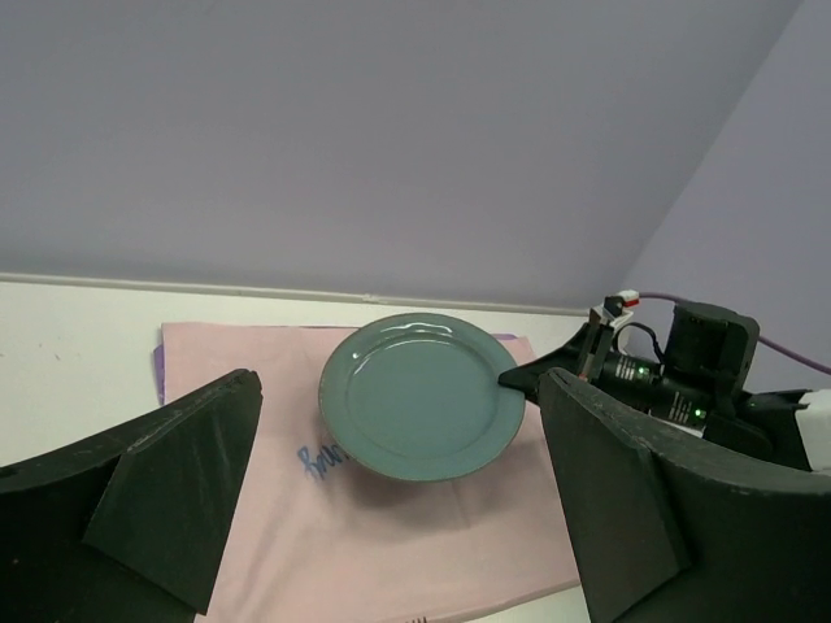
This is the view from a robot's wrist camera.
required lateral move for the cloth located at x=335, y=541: Left.
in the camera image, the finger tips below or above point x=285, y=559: Above.
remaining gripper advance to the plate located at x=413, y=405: 184 mm.
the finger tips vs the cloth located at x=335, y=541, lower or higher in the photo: Higher.
